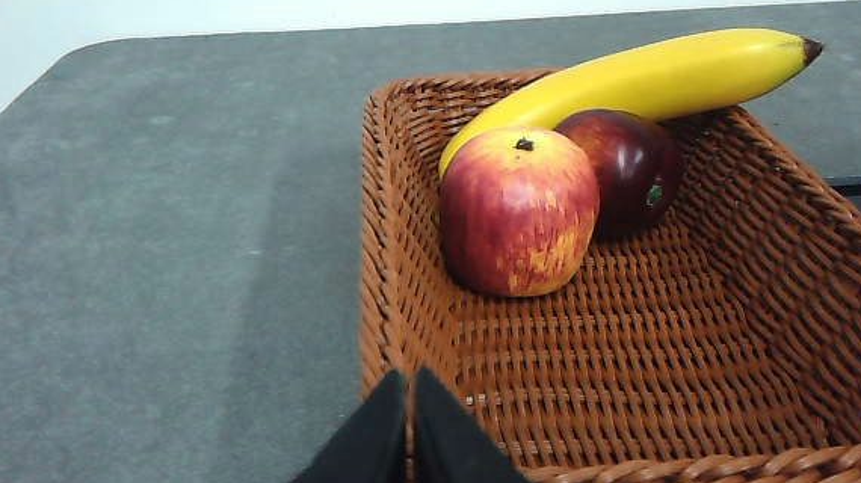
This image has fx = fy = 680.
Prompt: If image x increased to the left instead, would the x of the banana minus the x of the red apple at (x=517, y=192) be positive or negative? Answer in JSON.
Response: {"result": "negative"}

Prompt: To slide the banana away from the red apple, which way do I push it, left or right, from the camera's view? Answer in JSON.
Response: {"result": "right"}

